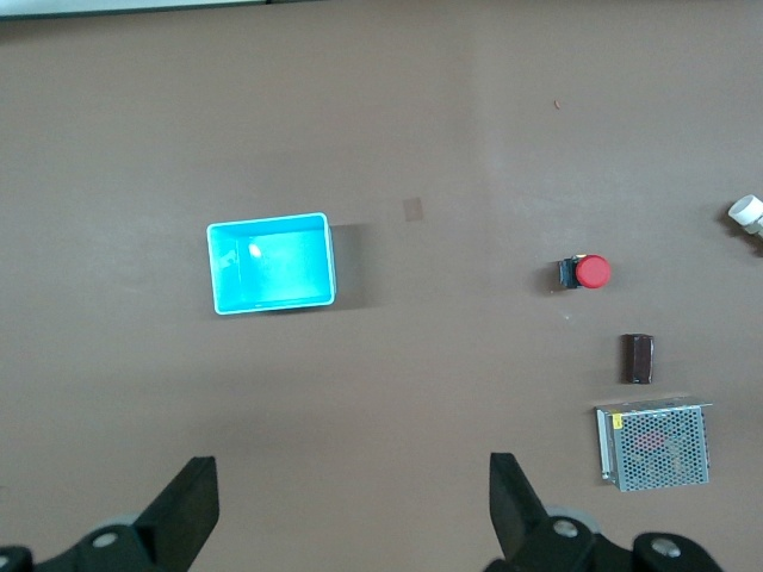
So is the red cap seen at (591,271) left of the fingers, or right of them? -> Right, judging by the image.
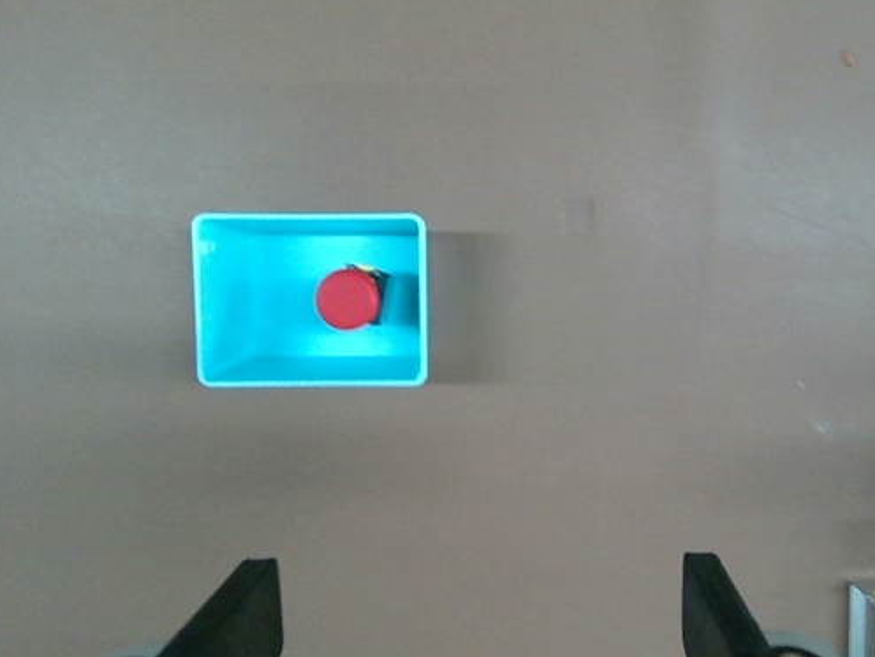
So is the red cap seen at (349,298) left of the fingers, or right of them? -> Left, judging by the image.
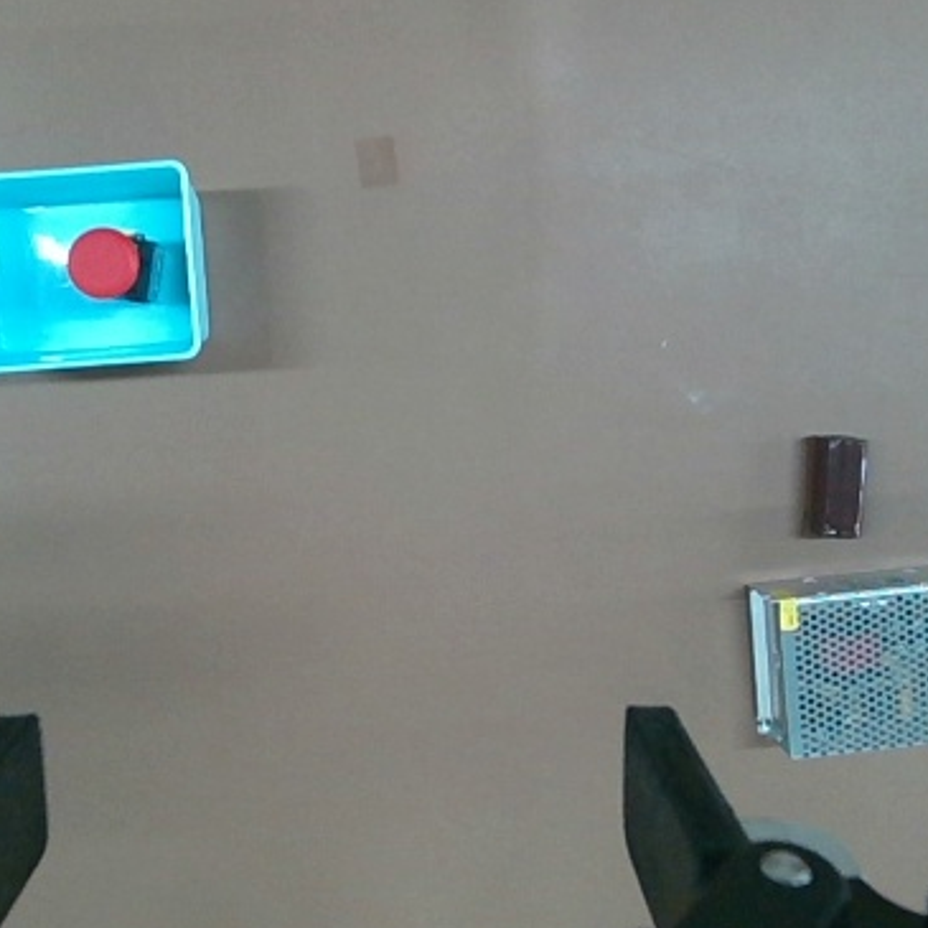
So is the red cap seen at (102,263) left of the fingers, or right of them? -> Left, judging by the image.
